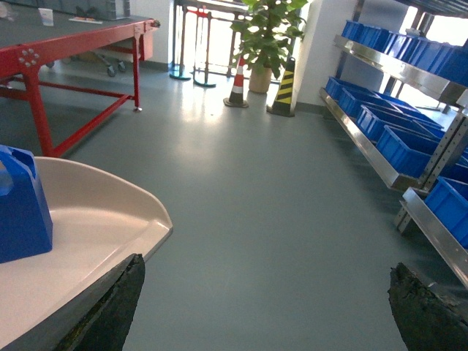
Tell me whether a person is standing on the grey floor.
No
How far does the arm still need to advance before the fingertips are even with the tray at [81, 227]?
145mm
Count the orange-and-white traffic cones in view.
One
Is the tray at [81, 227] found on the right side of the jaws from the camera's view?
no
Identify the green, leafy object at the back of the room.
It is a potted plant.
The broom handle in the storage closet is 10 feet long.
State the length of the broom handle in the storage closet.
10 feet
